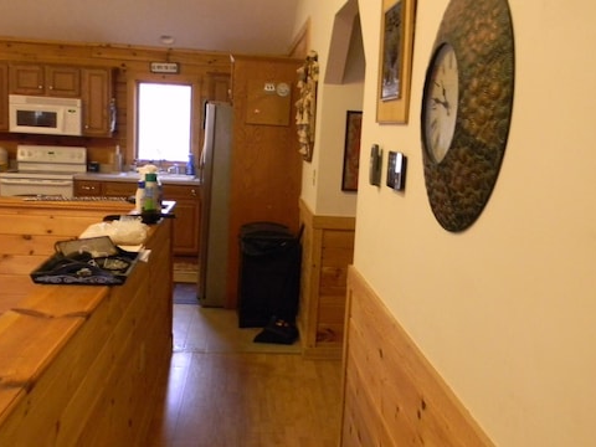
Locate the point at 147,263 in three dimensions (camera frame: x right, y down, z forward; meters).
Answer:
(-0.63, 0.17, 2.41)

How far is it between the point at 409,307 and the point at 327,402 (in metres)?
1.79

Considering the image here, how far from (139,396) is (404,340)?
1410mm

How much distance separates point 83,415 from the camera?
1439 mm

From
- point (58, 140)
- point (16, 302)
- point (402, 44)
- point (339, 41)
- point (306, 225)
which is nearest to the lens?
point (402, 44)

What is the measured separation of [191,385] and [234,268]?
1.42m

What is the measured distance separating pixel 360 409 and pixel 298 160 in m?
2.61

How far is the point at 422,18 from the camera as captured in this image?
1463mm

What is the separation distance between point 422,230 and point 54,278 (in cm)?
101

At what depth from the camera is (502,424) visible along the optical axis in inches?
37.7

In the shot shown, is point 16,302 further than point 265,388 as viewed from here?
No

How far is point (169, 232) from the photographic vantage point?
11.0 feet

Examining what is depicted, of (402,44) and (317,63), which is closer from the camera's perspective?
(402,44)

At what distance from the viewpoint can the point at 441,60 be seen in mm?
1300

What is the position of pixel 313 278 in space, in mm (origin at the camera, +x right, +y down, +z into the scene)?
(98, 348, 3595)

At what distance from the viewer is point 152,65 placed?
6.14m

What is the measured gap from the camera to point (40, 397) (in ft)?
3.52

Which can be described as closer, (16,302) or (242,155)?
(16,302)

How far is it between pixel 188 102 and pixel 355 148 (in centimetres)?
332

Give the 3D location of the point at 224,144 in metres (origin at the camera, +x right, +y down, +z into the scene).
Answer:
(-0.58, -0.62, 4.52)

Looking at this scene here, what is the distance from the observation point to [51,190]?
5.78 m

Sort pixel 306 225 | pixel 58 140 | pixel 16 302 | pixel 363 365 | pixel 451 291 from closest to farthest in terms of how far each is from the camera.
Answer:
1. pixel 451 291
2. pixel 363 365
3. pixel 16 302
4. pixel 306 225
5. pixel 58 140

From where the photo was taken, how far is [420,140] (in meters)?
1.46
